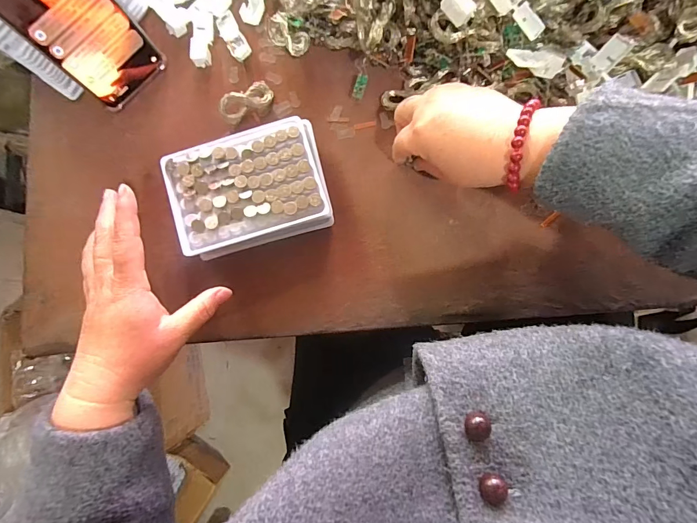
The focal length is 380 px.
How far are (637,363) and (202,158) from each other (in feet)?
1.144

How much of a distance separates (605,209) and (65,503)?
15.30 inches

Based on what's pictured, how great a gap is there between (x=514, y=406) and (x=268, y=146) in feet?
0.902

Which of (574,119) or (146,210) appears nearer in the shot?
(574,119)

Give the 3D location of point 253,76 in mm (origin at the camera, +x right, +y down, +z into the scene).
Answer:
(-99, -191, 389)

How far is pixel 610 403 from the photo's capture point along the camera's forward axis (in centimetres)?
20.3

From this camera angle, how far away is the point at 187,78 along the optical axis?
39.4cm

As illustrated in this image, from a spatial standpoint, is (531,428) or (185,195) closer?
(531,428)

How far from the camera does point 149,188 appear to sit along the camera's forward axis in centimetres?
37.1

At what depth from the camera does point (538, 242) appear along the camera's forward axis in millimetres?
346

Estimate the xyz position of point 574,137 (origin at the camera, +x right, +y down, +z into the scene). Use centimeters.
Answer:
(13.7, -7.5, 22.8)

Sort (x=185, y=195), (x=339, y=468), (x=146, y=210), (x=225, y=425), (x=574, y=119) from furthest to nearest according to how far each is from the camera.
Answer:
(x=225, y=425)
(x=146, y=210)
(x=185, y=195)
(x=574, y=119)
(x=339, y=468)

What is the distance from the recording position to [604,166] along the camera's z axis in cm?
22.1

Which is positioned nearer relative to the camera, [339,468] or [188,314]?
[339,468]

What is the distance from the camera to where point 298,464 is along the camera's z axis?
0.199 meters

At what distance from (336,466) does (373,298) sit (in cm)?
17.5

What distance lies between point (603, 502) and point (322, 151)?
1.073ft

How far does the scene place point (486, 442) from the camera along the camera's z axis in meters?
0.204

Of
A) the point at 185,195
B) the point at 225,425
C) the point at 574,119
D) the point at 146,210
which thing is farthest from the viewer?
the point at 225,425

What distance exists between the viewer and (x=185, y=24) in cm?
39.3

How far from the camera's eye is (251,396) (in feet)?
3.552

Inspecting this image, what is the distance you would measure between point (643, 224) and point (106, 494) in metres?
0.383

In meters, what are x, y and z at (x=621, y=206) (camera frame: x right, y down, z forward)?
(0.161, -0.032, 0.222)
